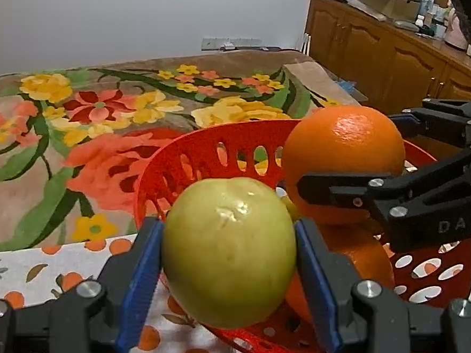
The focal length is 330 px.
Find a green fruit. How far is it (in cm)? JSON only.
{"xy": [230, 244], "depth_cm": 9.2}
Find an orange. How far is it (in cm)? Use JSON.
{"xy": [337, 139], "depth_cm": 18.0}
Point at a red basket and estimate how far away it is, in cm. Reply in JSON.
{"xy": [435, 276], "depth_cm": 19.0}
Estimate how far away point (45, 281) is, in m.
0.216
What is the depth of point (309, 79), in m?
1.299
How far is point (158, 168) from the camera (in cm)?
21.8
